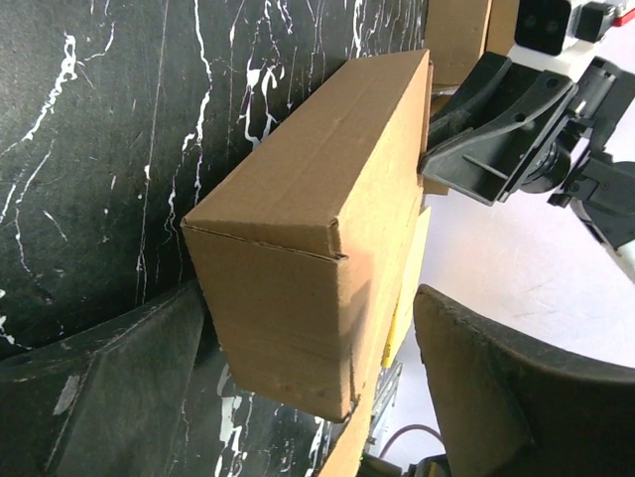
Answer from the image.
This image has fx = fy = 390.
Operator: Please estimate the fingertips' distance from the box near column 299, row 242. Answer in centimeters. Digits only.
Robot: 5
